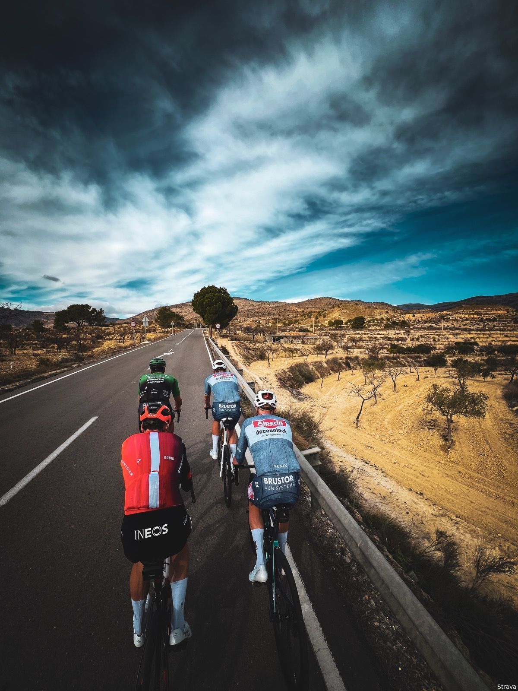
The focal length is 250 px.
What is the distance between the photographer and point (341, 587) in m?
2.93

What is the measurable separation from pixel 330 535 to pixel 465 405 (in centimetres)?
1191

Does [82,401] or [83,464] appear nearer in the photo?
[83,464]

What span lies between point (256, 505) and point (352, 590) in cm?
140

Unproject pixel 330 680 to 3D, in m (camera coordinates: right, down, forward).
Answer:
(0.60, 2.80, 2.13)

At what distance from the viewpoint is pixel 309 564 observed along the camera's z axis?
10.6 feet

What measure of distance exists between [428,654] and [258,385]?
1517cm

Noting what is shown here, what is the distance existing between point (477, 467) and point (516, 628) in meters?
9.13

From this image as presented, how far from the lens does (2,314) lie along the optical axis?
10867 millimetres

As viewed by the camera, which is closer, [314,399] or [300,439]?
[300,439]

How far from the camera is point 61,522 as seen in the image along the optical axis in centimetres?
373

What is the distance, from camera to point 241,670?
7.28 ft

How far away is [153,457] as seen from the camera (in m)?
2.30

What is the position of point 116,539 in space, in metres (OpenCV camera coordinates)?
(-1.95, 2.66, 3.49)

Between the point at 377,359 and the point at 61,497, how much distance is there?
2692 cm

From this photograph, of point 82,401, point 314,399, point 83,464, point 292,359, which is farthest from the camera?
point 292,359

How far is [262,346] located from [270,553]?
3305 centimetres

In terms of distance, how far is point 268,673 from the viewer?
2234mm

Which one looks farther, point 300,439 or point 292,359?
point 292,359

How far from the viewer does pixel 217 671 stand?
2209 mm

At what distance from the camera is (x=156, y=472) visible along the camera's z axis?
2.24 m

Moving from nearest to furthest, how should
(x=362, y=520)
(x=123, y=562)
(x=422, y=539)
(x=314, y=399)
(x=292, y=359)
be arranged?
(x=123, y=562), (x=362, y=520), (x=422, y=539), (x=314, y=399), (x=292, y=359)

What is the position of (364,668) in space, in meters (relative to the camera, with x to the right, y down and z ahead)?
(0.92, 2.83, 2.23)
